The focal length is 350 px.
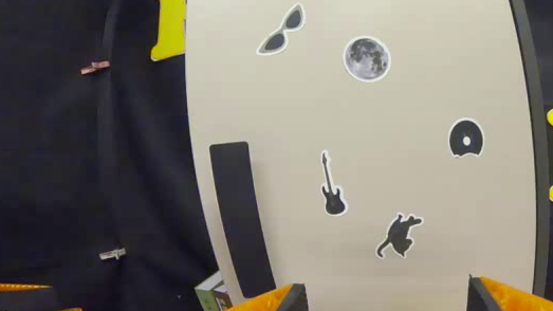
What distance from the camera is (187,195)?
0.96 m

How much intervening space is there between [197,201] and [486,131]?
82.3 centimetres

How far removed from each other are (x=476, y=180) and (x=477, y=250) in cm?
8.8

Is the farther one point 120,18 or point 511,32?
point 120,18

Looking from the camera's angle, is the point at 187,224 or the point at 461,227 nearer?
the point at 461,227

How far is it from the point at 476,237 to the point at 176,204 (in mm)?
848

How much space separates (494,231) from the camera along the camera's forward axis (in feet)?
0.95

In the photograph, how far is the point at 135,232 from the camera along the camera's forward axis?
1.00 meters

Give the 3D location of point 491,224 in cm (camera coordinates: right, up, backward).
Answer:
(21.4, -8.7, -29.1)

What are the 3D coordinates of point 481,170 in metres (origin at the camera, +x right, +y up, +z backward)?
(0.198, -0.020, -0.287)

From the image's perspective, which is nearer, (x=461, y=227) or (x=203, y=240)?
(x=461, y=227)

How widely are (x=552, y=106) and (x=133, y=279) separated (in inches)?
54.23

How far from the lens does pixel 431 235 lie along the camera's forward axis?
0.30 metres

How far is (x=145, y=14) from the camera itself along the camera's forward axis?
0.96 m

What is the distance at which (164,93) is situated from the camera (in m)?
0.95

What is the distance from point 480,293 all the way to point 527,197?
251mm

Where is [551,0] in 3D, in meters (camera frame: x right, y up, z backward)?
(0.669, 0.455, -0.561)

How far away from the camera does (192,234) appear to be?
97.7cm

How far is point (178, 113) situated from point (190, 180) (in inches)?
8.35

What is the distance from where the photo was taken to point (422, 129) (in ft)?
0.95

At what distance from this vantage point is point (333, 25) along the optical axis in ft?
0.95
